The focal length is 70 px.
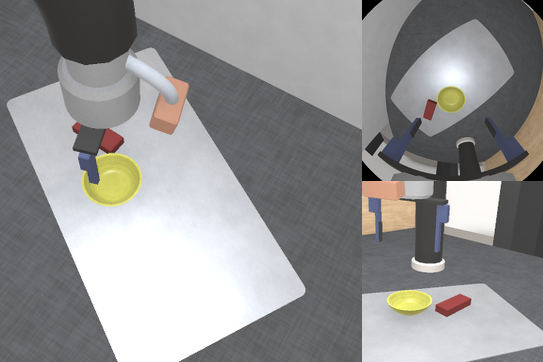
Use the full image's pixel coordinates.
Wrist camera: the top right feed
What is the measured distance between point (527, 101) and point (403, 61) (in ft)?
1.994

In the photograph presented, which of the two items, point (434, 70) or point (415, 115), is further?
point (415, 115)

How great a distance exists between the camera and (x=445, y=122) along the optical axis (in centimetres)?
24.1

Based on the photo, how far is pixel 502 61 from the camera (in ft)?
0.609

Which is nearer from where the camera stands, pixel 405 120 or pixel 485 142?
pixel 405 120

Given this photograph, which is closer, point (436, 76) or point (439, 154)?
point (436, 76)

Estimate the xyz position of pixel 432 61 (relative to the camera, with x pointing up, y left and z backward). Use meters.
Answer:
(0.082, 0.056, -0.188)

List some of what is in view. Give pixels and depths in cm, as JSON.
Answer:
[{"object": "block", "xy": [429, 109], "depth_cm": 20.9}, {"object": "bowl", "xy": [451, 99], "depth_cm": 21.3}]

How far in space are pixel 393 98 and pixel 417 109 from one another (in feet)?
0.397

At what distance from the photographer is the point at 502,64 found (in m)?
0.188

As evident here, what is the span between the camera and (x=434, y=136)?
0.869 ft

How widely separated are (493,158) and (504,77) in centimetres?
68.5

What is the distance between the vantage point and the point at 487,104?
226mm

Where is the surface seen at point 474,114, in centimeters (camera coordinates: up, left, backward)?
(-8.7, -7.8, -23.5)

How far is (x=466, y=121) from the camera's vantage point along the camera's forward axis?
24.3cm

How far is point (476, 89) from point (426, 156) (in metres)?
0.581

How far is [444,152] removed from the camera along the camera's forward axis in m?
0.309

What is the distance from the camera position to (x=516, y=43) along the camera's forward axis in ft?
0.531
